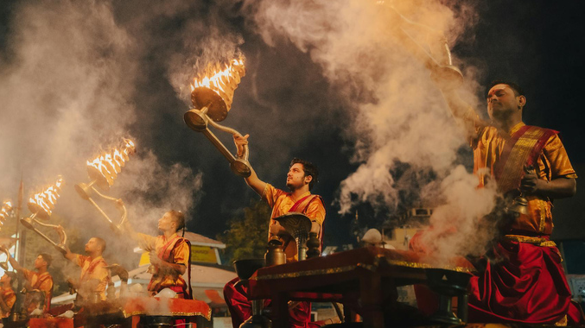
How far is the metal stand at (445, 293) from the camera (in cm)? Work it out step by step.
Edge pixels: (447, 269), (447, 323)
Real size ≈ 32.7 cm
Size in pixels = 323 - 269 = 54 px
Focal length ≈ 490 px
Distance = focal length * real size / size in pixels = 490 * 32.7 / 54 = 296.7 cm
